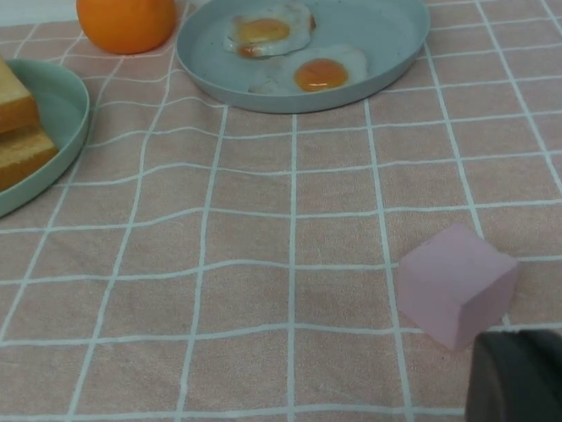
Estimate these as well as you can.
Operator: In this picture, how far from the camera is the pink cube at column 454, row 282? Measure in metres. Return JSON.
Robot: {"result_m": 0.252}
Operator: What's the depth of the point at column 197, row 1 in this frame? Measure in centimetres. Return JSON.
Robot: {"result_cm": 56.1}
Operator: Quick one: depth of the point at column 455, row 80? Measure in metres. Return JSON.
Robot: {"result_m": 0.424}
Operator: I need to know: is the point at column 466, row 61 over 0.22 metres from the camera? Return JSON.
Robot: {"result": true}
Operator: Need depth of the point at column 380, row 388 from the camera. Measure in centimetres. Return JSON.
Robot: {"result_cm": 25.8}
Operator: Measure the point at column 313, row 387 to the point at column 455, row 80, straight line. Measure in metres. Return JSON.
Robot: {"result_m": 0.252}
